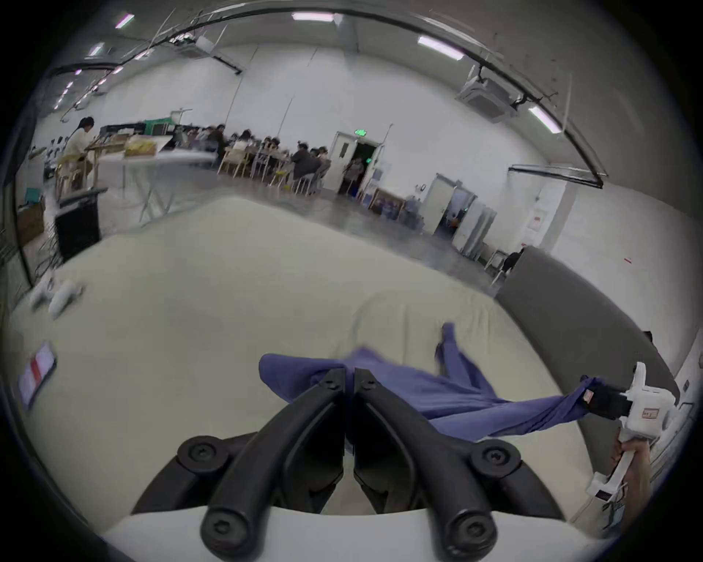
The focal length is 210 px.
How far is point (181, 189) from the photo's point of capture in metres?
2.339

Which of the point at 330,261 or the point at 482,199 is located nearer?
the point at 330,261

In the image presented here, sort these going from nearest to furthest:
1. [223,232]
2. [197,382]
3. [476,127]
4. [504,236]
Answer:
[197,382]
[223,232]
[476,127]
[504,236]

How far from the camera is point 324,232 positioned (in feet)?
3.621

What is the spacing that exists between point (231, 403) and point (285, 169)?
513.9 centimetres

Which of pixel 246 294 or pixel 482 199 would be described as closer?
pixel 246 294

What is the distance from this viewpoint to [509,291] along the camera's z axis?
119.9 cm

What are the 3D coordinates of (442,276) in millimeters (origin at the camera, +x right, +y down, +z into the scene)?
(572, -37, 1234)

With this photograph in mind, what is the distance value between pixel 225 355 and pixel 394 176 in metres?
7.186

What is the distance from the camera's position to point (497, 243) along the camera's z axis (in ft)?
22.474

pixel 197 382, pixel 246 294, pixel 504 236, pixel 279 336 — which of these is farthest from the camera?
pixel 504 236

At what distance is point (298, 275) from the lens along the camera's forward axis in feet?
2.107

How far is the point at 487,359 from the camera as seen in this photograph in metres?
0.614

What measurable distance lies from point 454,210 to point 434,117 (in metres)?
3.551

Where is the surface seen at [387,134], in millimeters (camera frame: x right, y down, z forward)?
(1189, -4815, 5641)

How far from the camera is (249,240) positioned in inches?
28.28

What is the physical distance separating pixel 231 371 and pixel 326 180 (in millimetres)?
7275

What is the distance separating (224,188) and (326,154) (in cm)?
298.8

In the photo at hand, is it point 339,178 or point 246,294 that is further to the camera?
point 339,178

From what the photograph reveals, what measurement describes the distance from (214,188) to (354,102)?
213.94 inches

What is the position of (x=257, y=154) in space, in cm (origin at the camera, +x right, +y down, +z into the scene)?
(-236.2, -319.7, 425.9)

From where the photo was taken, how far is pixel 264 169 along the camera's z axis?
437.7cm

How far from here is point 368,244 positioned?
1196 millimetres
